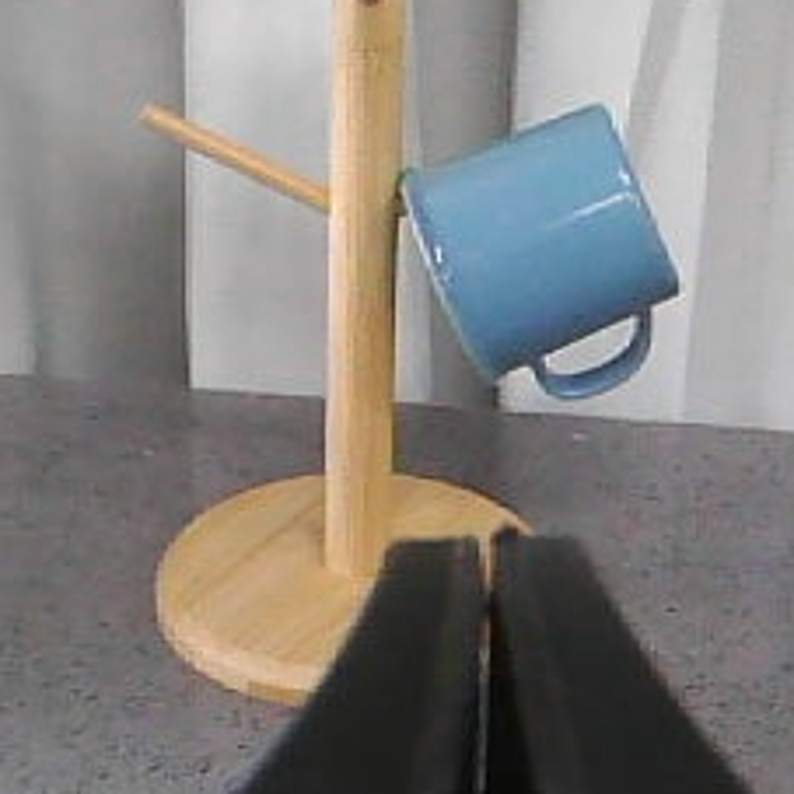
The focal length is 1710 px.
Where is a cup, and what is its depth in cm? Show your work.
Position in the image: (540, 236)
Edges: (445, 304), (654, 226)
Apparent span = √((654 − 445)² + (304 − 226)²) = 223 px
True span ≈ 6.6 cm
Depth = focal length × true span / apparent span = 1710 × 6.6 / 223 = 50.6 cm
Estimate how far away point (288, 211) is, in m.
0.713
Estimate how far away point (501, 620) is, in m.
0.099
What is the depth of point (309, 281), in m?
0.723
